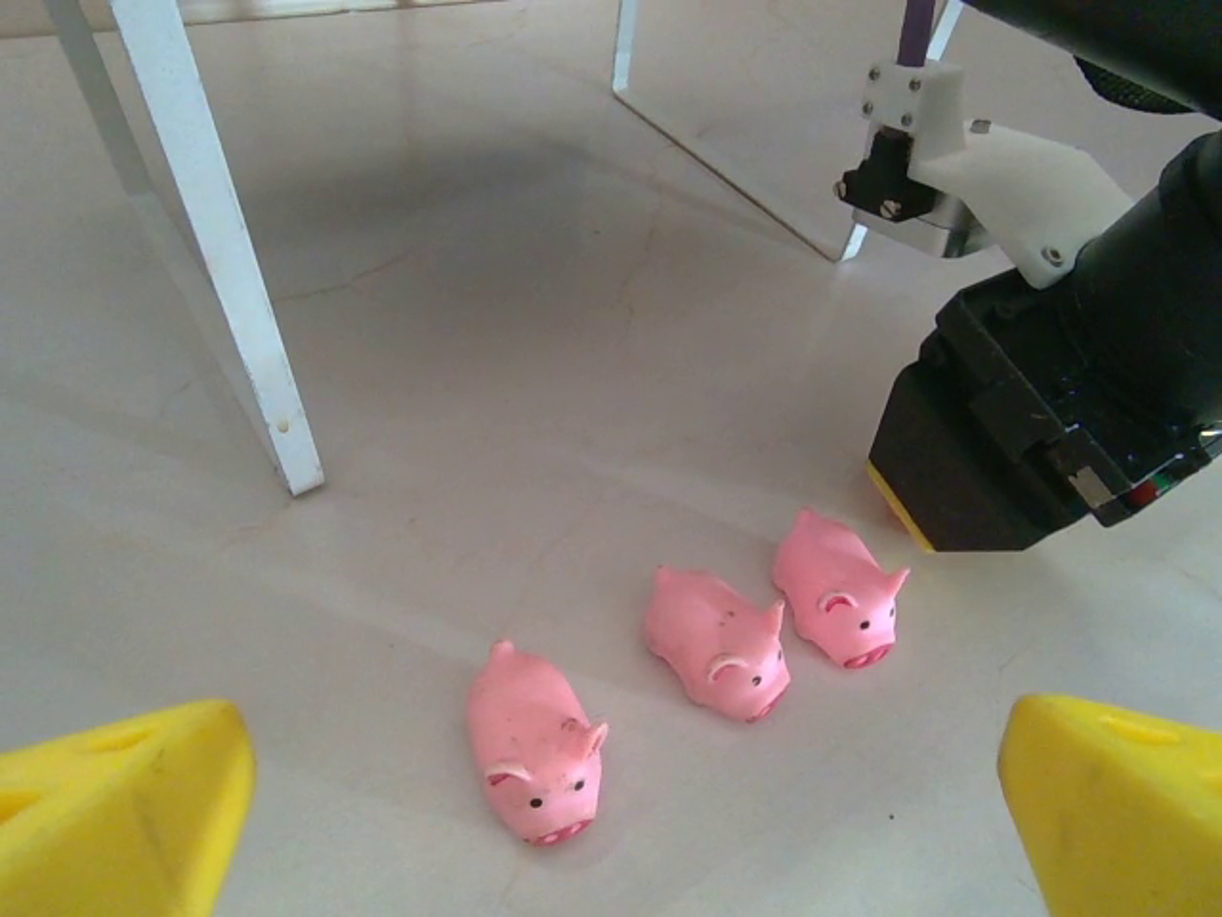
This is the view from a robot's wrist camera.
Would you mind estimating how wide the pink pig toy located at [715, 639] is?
About 1.7 in.
